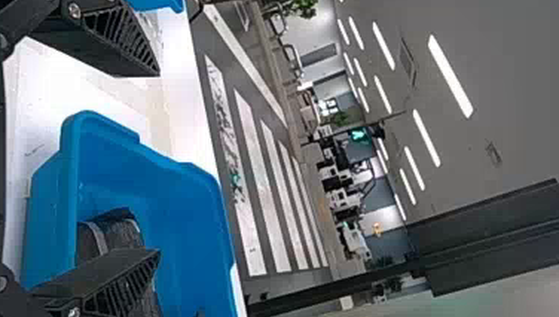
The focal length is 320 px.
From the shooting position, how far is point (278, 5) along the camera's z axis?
776.0 cm

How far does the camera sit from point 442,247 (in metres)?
1.45

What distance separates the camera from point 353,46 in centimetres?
778.7

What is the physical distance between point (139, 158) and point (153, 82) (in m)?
0.26

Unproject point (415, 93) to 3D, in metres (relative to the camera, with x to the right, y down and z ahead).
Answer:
(2.593, -1.251, 6.184)

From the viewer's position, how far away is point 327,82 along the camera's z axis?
8.18 m

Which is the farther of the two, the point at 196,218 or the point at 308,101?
the point at 308,101

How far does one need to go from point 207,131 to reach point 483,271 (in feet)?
4.68

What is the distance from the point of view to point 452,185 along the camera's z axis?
602.6cm

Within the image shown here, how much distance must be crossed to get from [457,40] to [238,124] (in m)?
2.77

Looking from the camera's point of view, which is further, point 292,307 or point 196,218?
point 292,307

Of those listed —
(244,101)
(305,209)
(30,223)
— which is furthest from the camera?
(305,209)

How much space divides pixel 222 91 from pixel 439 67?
10.498 feet

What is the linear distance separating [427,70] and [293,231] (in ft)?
10.93

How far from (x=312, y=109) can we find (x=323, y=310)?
5101 millimetres

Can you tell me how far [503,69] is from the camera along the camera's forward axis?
123.45 inches

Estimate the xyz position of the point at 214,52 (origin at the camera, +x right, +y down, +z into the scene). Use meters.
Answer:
(-0.748, -1.220, 3.721)

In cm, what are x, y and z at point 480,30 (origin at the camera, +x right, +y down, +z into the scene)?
(203.8, -129.7, 327.5)

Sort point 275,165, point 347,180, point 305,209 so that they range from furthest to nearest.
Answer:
point 347,180 → point 305,209 → point 275,165

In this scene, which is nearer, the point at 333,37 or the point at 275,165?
the point at 275,165

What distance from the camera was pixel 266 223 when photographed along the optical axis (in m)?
3.42

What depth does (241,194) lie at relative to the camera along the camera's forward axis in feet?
9.76

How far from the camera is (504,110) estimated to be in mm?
3390
